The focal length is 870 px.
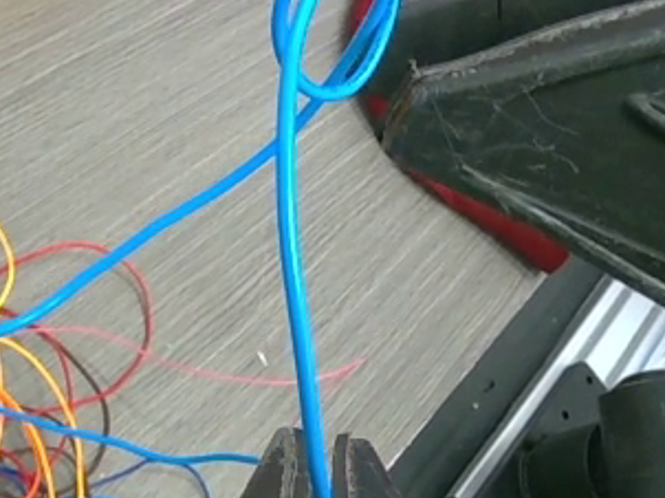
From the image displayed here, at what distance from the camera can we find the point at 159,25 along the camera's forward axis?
522 millimetres

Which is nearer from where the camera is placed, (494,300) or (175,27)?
(175,27)

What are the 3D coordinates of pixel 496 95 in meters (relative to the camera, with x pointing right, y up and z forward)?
(0.023, 0.021, 0.125)

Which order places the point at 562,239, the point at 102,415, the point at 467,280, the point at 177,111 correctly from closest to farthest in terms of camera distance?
the point at 562,239, the point at 102,415, the point at 177,111, the point at 467,280

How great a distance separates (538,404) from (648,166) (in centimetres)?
45.7

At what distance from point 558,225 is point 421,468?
0.405 metres

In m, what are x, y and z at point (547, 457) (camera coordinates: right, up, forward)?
(0.129, -0.125, 0.507)

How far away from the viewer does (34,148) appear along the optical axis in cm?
44.7

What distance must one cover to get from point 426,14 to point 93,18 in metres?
0.389

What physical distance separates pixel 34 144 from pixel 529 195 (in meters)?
0.363

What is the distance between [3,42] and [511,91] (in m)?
0.397

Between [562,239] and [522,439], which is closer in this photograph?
[562,239]

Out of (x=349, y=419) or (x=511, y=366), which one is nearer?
(x=349, y=419)

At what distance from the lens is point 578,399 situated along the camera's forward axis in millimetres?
579

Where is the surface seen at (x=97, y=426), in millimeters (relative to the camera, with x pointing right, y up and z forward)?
(-111, -84, 405)

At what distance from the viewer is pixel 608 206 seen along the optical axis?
0.139m

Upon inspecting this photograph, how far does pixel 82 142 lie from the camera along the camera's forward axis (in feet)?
1.521

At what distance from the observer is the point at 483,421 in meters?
0.560

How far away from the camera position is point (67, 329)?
41.7 centimetres

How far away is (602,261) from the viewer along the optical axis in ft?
0.459

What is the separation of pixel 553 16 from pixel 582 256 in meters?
0.043

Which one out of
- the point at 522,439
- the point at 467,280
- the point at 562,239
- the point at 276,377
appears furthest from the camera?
the point at 467,280

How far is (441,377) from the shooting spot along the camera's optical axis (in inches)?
21.05
